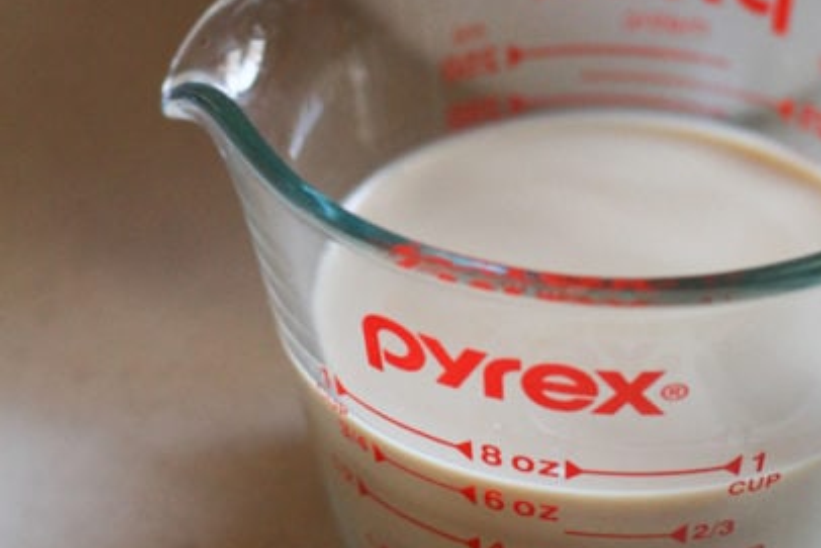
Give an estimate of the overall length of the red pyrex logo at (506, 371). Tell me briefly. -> close to 0.036 meters
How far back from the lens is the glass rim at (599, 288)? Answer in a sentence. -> Its depth is about 0.351 meters.
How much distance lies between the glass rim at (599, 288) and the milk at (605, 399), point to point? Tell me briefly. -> Just about 0.024 meters.
